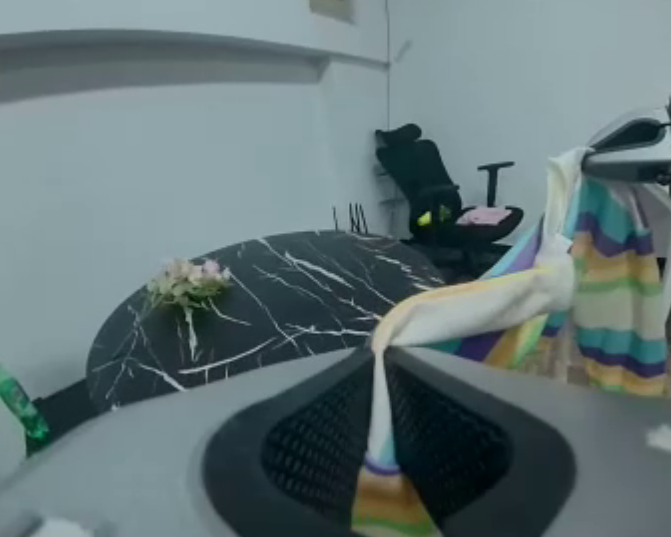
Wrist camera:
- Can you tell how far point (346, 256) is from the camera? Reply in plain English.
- I'd say 0.836m.
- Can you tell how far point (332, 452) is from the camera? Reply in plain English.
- I'd say 0.091m.
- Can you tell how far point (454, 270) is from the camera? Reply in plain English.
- I'd say 1.816m.
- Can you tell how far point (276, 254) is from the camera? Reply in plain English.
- I'd say 0.909m.
